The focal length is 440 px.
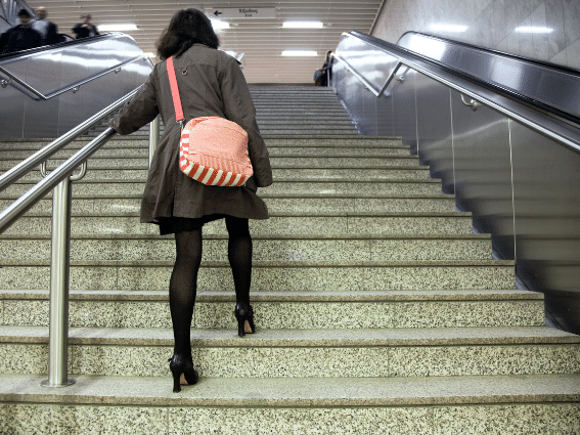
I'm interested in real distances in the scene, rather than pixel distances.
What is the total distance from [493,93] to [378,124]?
3.24 m

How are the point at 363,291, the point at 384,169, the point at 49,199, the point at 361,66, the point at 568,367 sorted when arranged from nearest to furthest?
the point at 568,367 < the point at 363,291 < the point at 49,199 < the point at 384,169 < the point at 361,66

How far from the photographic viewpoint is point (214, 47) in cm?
182

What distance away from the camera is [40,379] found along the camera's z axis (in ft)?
5.63

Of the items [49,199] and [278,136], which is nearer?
[49,199]

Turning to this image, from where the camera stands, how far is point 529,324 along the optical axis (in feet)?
7.00

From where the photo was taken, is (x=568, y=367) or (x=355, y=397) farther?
(x=568, y=367)

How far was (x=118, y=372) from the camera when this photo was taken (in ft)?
5.86

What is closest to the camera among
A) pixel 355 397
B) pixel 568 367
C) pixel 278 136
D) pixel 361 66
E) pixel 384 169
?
pixel 355 397

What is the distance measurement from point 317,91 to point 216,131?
275 inches

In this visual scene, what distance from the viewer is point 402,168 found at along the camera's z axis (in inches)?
150

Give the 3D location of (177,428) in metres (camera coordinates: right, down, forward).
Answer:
(-0.39, 0.73, 1.53)

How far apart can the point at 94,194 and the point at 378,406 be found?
2.39 m

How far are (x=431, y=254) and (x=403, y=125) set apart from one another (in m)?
2.41

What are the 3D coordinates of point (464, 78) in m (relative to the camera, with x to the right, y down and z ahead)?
(1.00, -0.80, 2.59)

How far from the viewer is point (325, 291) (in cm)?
234

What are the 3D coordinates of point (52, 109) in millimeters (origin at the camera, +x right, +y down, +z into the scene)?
(-2989, -1365, 5511)

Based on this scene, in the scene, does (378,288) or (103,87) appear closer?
(378,288)

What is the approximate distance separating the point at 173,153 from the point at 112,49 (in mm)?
6114

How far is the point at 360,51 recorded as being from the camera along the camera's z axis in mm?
6406

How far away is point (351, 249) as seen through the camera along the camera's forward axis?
2.65m

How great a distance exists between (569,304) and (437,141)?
2.08 m

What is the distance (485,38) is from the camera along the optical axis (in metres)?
4.56
